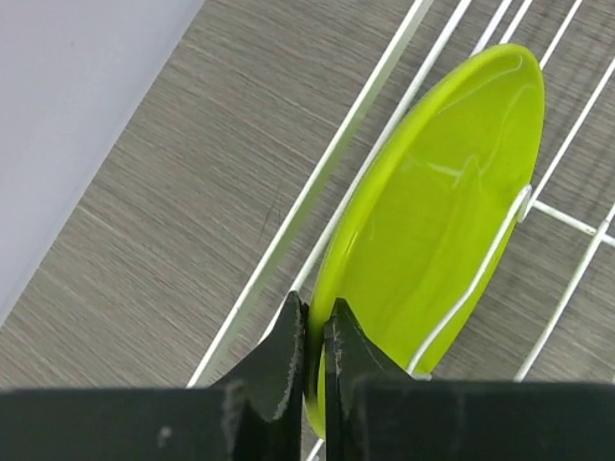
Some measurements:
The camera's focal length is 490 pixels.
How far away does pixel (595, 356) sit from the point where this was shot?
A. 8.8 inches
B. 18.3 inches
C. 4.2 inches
A
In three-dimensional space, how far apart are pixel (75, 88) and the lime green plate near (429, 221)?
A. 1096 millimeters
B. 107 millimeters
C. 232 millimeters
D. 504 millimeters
C
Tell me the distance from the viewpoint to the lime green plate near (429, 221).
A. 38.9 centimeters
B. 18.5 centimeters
B
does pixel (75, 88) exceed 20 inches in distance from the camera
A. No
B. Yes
A
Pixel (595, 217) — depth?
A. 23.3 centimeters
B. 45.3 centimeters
A
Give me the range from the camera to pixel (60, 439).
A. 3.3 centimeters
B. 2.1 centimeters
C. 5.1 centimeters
A
